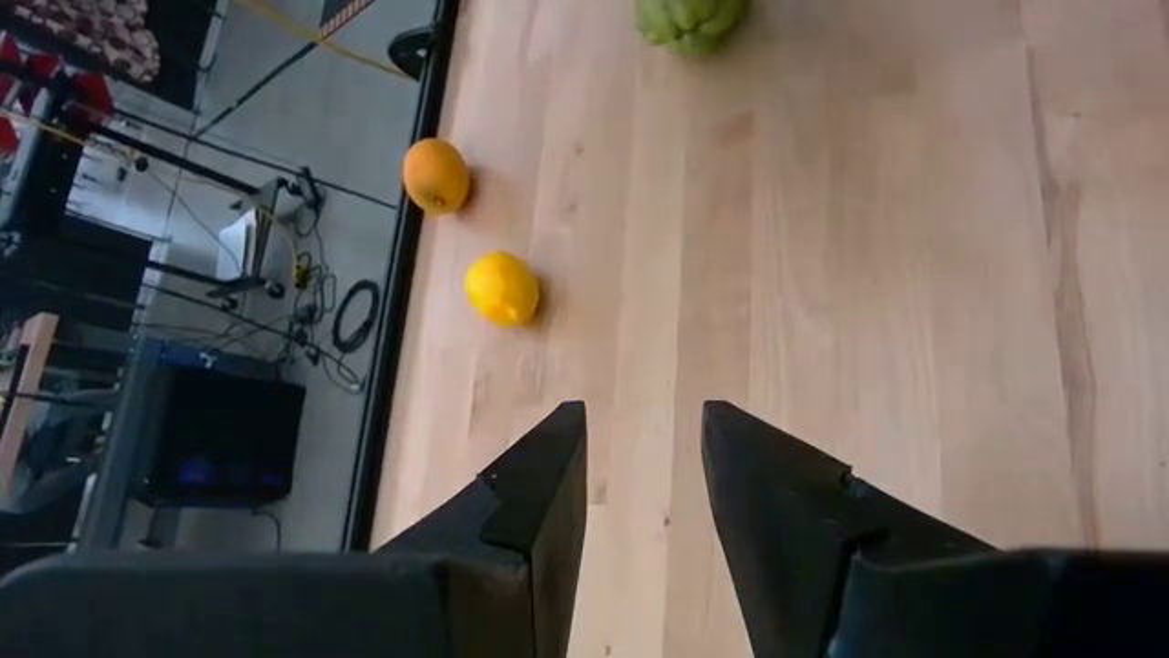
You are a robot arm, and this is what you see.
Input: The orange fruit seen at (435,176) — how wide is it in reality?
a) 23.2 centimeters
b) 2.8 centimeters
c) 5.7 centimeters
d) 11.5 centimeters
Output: c)
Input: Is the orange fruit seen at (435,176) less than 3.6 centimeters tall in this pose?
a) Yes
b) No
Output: b)
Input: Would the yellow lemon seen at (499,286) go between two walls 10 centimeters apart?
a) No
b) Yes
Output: b)
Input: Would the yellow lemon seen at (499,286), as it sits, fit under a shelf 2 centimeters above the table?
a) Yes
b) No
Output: b)
